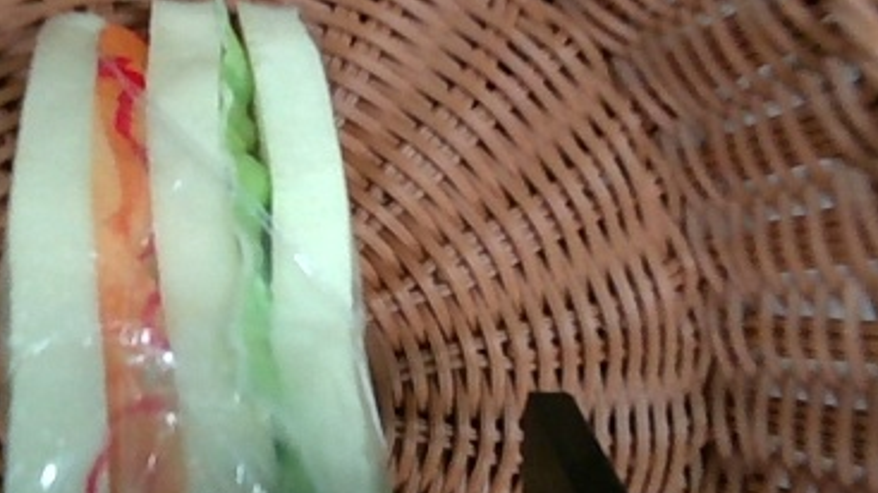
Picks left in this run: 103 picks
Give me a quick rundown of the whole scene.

A sandwich in clear plastic wrap is on the left, with white bread and layers of orange and green filling. The rest of the view is mostly brown woven wicker, and a dark gripper tip pokes in from the bottom edge.

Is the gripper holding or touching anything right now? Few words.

Nothing visible in its grip

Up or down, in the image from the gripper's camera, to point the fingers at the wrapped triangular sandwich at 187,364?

Up.

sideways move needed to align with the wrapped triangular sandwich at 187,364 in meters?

0.007 meters to the left.

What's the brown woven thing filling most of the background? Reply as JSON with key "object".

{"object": "wicker basket"}

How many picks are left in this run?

103 picks

